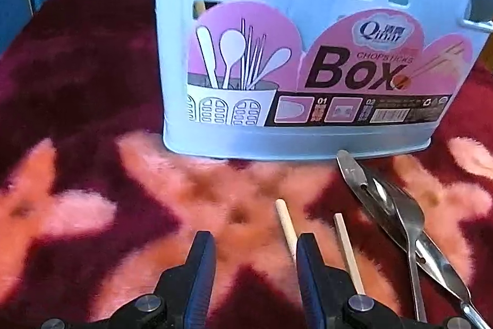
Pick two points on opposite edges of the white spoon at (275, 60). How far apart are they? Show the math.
Physical size: about 2.4 cm
Edge pixels: (250, 82), (289, 49)
Apparent size = sqrt((289 - 250)^2 + (82 - 49)^2) = 51 px
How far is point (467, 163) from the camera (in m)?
0.217
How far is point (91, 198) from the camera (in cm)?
15.4
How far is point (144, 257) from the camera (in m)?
0.138
